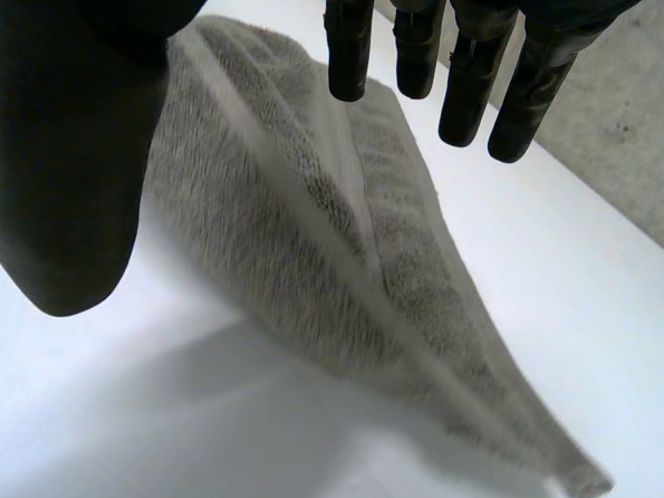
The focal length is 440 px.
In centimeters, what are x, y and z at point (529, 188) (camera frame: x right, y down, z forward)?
(21.8, -6.7, 48.5)

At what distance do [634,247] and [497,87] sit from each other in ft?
0.946

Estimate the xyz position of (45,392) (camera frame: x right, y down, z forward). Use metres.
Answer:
(-0.097, 0.048, 0.146)

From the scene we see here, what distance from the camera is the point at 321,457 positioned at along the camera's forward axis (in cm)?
16.7

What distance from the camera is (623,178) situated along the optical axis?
557 millimetres

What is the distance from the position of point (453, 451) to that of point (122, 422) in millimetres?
138

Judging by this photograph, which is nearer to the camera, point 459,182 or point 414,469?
point 414,469

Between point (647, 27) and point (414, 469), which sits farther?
point (647, 27)

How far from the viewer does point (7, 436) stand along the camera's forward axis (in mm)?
136

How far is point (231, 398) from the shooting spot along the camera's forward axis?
16.8 cm

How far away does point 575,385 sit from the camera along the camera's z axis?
0.268 meters

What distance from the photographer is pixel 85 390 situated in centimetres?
15.1

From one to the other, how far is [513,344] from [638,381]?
11.3 cm

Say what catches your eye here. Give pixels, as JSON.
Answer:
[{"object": "towel", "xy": [310, 243]}]

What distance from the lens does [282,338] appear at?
19.3 cm

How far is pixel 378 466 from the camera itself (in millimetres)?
175

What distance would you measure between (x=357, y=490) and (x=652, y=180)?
1.847ft

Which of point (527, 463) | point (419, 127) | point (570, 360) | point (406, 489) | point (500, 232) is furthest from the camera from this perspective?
point (419, 127)
